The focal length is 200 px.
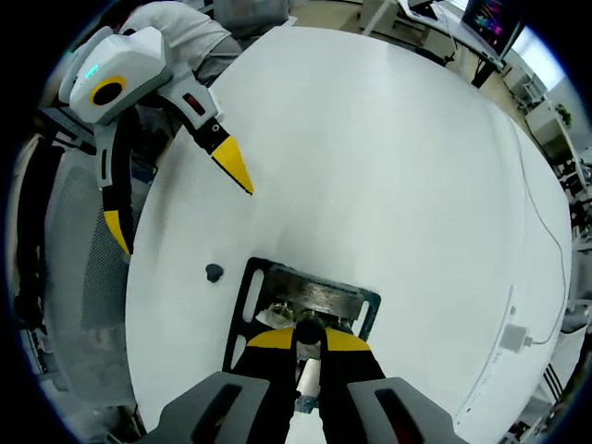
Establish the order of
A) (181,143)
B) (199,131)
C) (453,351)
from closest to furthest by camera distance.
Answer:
1. (199,131)
2. (453,351)
3. (181,143)

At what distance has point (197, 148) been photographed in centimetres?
20.9

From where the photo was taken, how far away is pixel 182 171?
0.205 meters

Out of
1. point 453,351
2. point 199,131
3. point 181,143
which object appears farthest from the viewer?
point 181,143

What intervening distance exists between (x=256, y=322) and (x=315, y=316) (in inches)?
2.92

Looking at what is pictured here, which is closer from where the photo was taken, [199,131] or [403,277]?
[199,131]

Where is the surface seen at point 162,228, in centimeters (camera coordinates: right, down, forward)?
(-17.6, -1.0, 19.6)

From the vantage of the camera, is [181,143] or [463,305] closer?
[463,305]

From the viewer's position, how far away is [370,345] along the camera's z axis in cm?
17.6

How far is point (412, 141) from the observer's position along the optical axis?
203 millimetres

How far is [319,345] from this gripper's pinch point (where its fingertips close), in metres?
0.025

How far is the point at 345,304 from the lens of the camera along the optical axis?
0.459 feet

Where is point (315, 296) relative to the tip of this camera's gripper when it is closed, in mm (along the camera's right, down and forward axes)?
(4, -17, 16)

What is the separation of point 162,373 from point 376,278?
313mm

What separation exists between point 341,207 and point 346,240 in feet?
0.108

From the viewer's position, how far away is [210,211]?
197 millimetres

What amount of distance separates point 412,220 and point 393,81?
236 mm

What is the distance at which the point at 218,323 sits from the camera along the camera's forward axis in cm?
18.2

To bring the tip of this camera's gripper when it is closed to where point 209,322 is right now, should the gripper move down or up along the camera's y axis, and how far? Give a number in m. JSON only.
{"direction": "down", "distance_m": 0.032}

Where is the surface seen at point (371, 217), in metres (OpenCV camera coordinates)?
(0.068, -0.019, 0.192)

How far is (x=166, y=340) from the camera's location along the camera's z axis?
17.9 centimetres

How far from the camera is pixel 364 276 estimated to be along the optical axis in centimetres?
18.5

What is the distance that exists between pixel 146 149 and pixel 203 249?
1.295 meters

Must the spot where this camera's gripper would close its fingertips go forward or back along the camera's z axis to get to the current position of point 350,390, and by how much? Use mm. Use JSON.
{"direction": "back", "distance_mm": 77}

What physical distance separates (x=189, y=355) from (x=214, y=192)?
199 millimetres

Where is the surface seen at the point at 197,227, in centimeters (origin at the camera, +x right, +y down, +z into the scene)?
(-11.9, -1.1, 19.5)

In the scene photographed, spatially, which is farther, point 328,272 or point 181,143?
point 181,143
